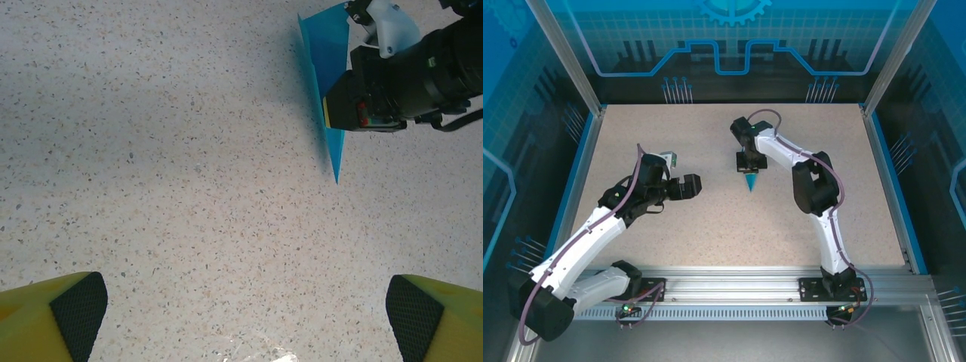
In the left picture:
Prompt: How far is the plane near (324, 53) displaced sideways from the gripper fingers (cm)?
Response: Right 9.4 centimetres

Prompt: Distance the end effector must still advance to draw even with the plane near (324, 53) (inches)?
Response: 12.6 inches

